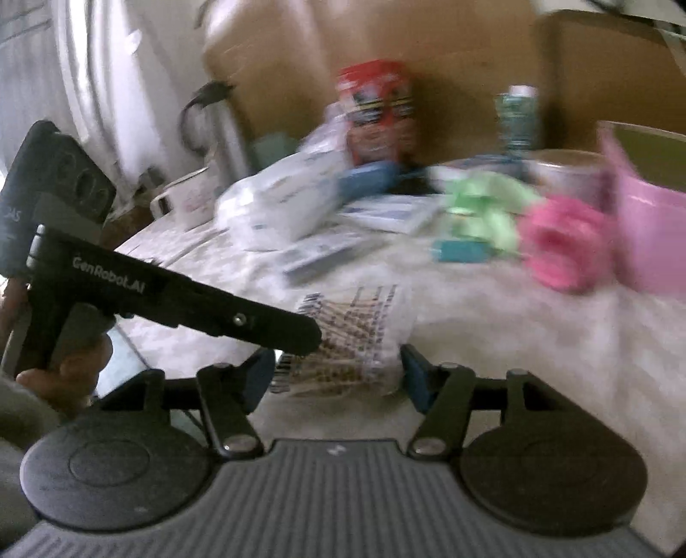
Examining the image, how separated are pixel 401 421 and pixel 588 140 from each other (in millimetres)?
483

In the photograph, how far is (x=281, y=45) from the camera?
0.54 m

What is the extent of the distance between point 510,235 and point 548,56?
364mm

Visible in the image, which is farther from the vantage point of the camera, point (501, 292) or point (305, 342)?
point (501, 292)

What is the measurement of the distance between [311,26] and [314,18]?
0.02 metres

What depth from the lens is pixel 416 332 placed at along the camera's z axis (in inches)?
6.94

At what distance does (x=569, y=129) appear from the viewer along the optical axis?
1.139 ft

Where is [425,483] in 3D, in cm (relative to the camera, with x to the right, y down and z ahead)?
(1.6, 3.6, 4.7)

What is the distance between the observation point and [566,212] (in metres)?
0.16

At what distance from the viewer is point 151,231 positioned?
24.52 inches

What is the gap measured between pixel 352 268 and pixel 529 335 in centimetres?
14.4

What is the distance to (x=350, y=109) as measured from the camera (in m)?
0.45

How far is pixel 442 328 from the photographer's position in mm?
172

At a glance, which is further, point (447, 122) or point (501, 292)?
point (447, 122)

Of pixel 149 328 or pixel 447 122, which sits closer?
pixel 149 328

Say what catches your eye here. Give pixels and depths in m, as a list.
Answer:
- white mug (195, 198): 0.474 m
- steel flask (223, 137): 0.614 m

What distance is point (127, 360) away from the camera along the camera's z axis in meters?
0.22

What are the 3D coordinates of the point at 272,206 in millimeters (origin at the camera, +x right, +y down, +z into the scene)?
(-59, -69, 294)
